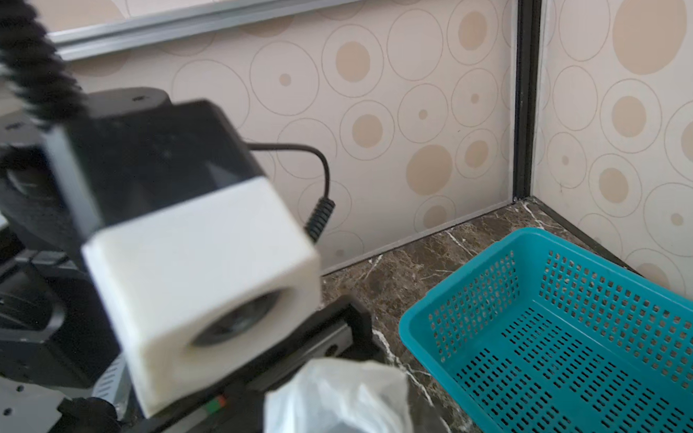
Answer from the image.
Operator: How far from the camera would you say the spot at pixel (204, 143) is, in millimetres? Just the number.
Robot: 72
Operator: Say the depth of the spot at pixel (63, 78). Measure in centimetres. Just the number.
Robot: 7.9
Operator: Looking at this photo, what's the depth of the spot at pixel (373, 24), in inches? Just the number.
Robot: 22.4
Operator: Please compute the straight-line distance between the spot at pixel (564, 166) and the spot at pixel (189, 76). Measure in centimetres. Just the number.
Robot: 65.8
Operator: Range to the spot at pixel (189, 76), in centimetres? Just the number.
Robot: 55.9
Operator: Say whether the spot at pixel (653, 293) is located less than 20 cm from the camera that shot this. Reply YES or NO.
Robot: NO
